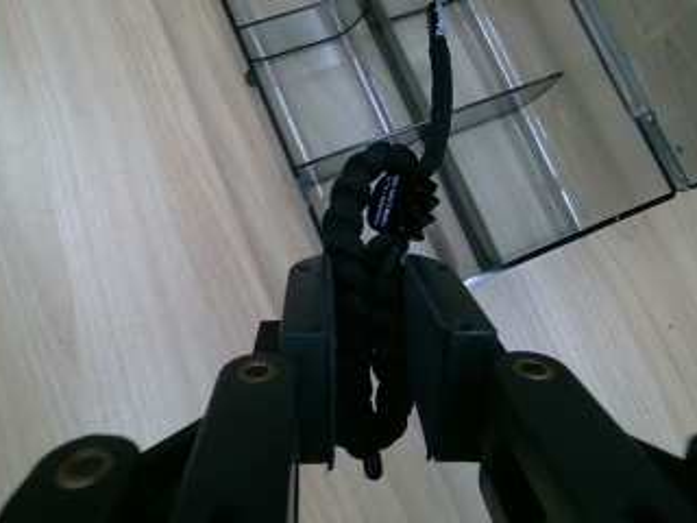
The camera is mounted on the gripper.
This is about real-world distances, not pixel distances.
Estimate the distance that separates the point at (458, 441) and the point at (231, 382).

approximately 39 mm

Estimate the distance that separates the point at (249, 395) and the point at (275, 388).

approximately 4 mm

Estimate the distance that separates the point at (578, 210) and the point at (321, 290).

approximately 169 mm

